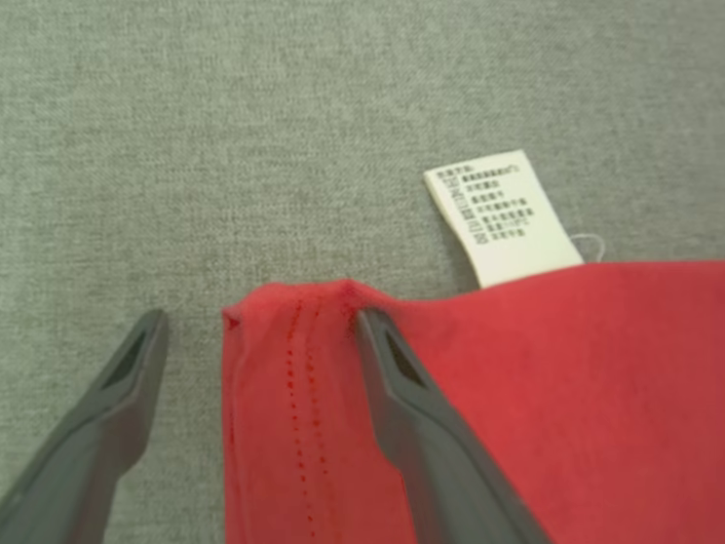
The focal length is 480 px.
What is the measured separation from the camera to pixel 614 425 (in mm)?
106

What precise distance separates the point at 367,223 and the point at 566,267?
1.68 inches

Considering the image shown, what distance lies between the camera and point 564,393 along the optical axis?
0.345ft

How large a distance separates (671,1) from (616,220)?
7.1cm

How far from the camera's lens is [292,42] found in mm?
114

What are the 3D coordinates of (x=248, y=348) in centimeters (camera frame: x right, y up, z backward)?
(-2.2, -1.5, -9.1)

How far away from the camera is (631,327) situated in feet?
0.366

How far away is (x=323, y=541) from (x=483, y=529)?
0.037 metres

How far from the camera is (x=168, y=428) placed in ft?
0.288

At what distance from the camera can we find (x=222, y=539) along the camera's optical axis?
0.086 m

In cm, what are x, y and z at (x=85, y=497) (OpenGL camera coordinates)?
(-3.6, -3.0, -5.6)

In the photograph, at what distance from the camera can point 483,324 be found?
10.4 centimetres

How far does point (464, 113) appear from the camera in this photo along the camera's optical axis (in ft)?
0.389

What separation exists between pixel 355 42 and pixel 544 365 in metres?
0.084

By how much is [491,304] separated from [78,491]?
0.083 metres

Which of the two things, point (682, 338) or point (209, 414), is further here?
point (682, 338)

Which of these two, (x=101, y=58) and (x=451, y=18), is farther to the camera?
(x=451, y=18)

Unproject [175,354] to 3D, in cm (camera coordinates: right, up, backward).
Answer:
(-3.7, -1.7, -9.1)

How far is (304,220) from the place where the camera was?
0.340 ft

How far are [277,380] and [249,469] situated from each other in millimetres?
17

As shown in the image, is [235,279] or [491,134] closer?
[235,279]
